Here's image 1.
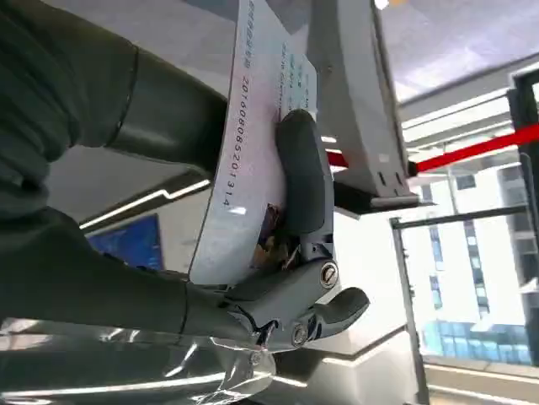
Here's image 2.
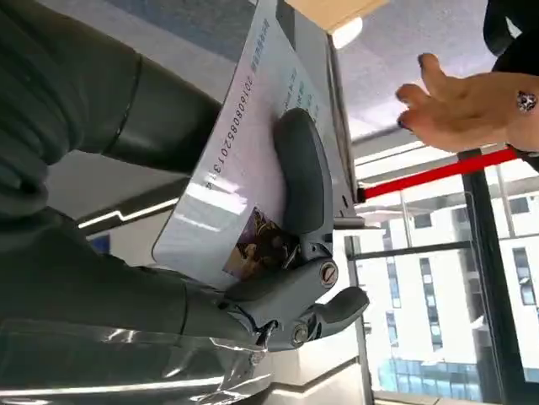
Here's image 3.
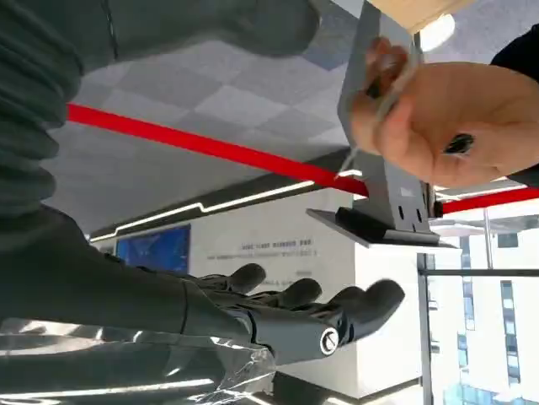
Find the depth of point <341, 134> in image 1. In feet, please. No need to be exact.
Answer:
4 ft
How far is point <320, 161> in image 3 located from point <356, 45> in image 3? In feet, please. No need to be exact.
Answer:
8 ft
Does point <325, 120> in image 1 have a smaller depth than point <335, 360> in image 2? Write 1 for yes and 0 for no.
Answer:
1
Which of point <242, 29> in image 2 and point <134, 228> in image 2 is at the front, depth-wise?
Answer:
point <242, 29> in image 2
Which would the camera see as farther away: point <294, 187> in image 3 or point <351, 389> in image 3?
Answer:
point <294, 187> in image 3
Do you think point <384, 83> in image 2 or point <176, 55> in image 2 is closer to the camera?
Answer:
point <176, 55> in image 2
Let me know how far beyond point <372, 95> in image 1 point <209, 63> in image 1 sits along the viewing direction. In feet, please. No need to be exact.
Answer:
3 ft
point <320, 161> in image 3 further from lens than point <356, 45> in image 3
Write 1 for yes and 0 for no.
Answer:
1
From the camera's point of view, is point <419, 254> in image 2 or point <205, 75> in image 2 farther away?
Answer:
point <419, 254> in image 2
